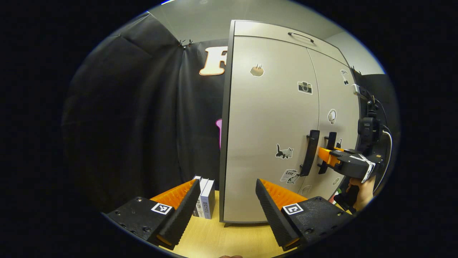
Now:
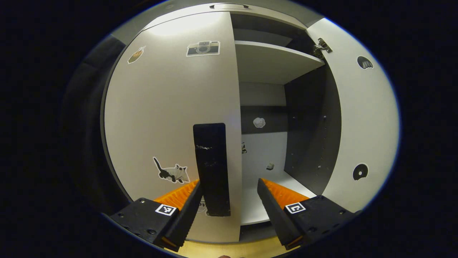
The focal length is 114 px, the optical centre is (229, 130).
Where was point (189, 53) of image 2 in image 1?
[299, 89]
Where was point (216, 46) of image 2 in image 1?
[310, 89]
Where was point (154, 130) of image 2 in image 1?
[282, 128]
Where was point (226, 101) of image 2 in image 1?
[313, 120]
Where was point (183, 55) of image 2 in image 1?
[296, 89]
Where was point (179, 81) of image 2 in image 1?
[297, 106]
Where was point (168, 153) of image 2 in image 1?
[287, 141]
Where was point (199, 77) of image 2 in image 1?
[305, 107]
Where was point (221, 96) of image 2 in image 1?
[312, 117]
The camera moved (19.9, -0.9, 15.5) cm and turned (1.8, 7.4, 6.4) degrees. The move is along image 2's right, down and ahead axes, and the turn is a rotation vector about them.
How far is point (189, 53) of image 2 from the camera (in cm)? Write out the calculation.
Match in image 1: (299, 89)
Lens distortion: too large to triangulate
Depth ≈ 12.1 cm
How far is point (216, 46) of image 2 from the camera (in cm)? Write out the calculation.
Match in image 1: (310, 89)
Lens distortion: too large to triangulate
Depth ≈ 12.1 cm
